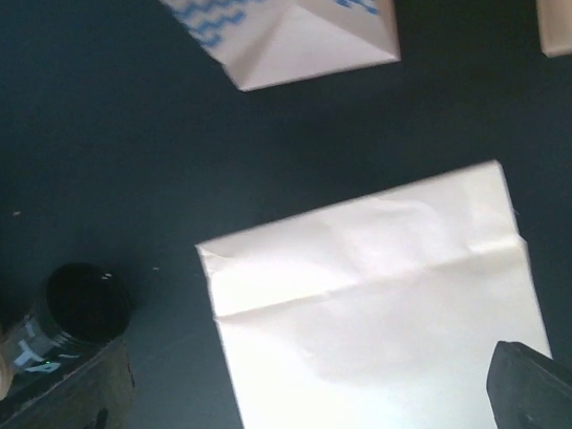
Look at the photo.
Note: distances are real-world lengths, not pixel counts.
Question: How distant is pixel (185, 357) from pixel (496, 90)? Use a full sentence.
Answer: The segment joining pixel (496, 90) and pixel (185, 357) has a length of 39.5 cm.

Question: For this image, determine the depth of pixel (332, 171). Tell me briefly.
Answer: Measured from the camera, pixel (332, 171) is 38.7 cm away.

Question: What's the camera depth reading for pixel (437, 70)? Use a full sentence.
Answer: From the look of it, pixel (437, 70) is 36.1 cm from the camera.

